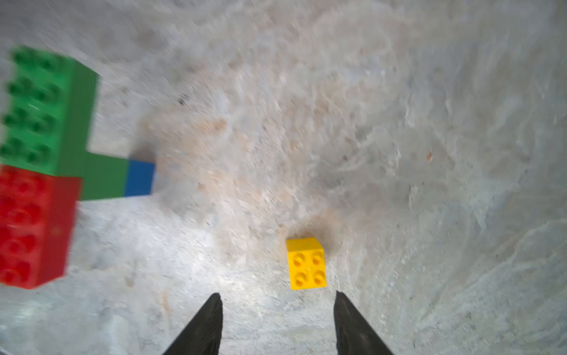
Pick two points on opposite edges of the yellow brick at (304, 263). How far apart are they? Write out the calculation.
Physical size ≈ 3.2 cm
Edge pixels: (288, 265), (325, 261)
Size in the image = √((325 − 288)² + (265 − 261)²) = 37 px
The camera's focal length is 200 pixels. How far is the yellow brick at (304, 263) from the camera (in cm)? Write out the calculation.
Distance from the camera = focal length × physical size / size in the image = 200 × 3.2 / 37 = 17.3 cm
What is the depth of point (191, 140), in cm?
21.1
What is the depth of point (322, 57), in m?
0.209
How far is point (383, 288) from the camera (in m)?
0.217
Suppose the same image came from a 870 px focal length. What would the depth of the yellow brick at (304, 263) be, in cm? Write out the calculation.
Distance from the camera = focal length × physical size / size in the image = 870 × 3.2 / 37 = 75.2 cm
